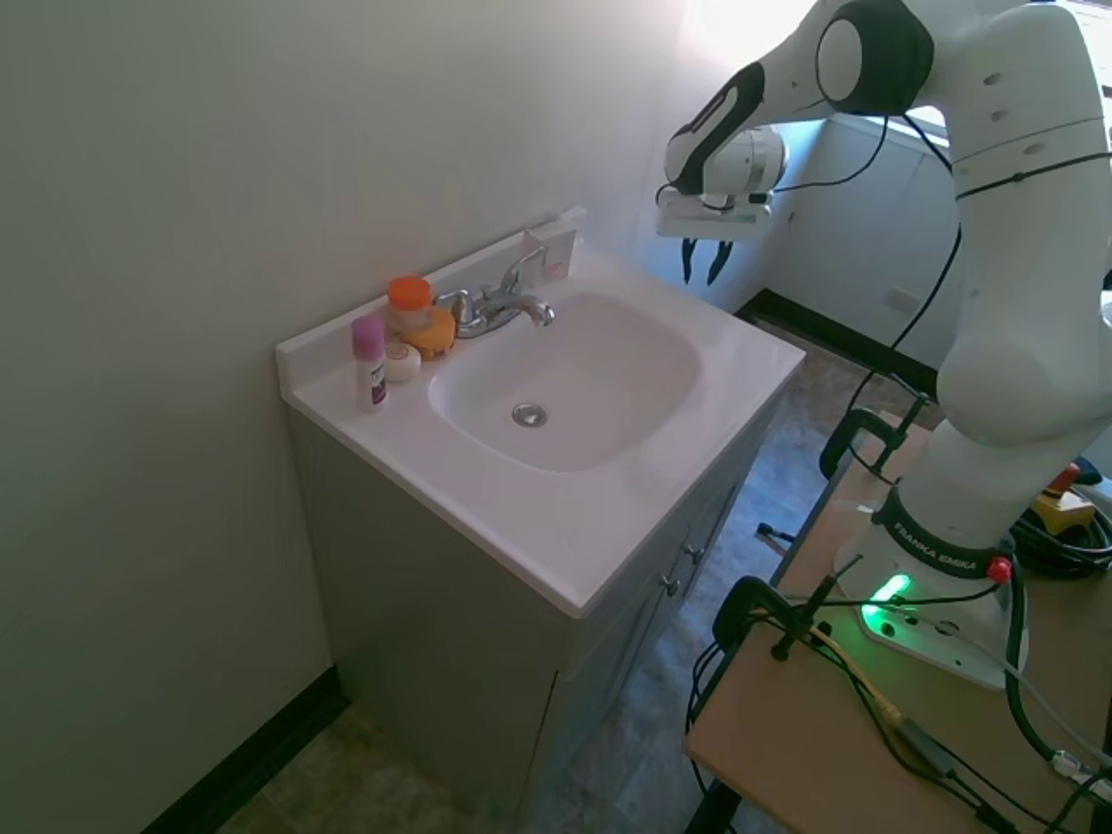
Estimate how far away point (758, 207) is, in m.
1.154
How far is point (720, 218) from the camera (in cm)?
118.2
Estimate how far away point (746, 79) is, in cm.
84.0
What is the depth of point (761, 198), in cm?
113.7
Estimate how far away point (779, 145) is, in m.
0.996
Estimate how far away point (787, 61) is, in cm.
80.1
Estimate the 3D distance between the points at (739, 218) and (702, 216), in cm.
6.3
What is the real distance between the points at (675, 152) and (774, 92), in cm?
19.7
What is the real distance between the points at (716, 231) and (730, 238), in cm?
3.0
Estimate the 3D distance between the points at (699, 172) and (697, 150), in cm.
3.5
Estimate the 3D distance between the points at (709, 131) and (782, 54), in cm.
13.6
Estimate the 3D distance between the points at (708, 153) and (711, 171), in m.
0.046
